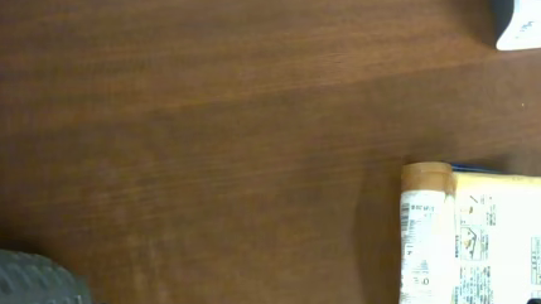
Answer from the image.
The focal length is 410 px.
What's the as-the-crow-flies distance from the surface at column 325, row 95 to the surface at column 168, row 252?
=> 22.4 centimetres
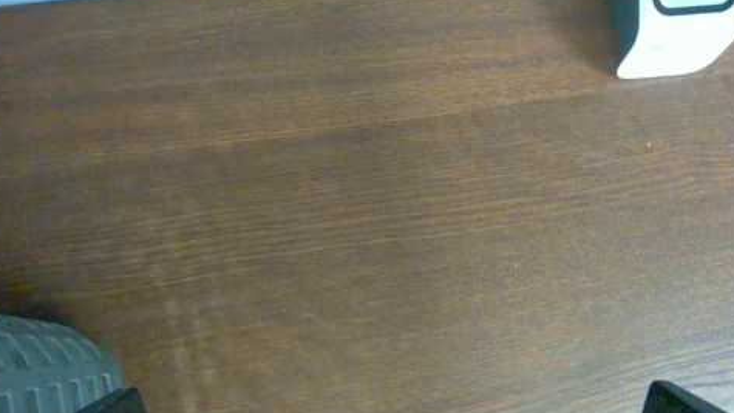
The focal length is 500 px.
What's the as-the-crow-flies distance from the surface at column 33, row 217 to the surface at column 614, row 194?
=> 48.4 centimetres
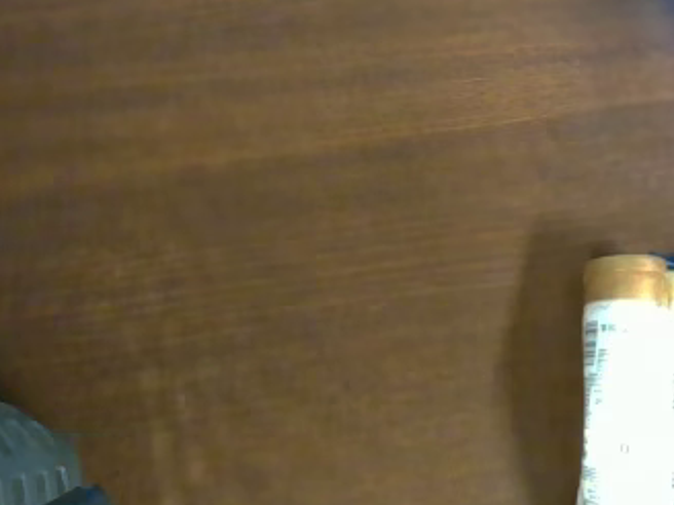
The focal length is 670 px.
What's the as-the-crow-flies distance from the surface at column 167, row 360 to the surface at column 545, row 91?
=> 29.4 centimetres
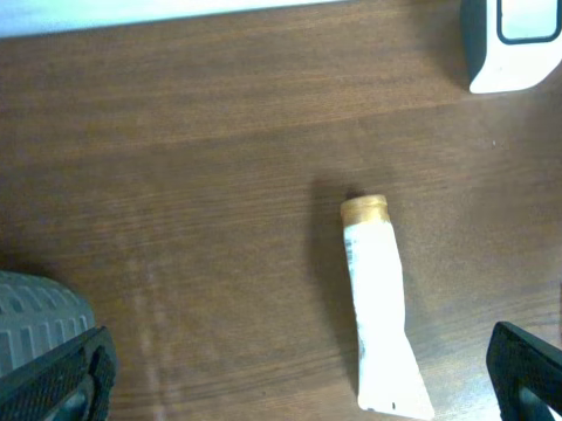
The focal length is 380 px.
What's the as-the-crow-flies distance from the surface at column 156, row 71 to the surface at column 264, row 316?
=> 29.9 centimetres
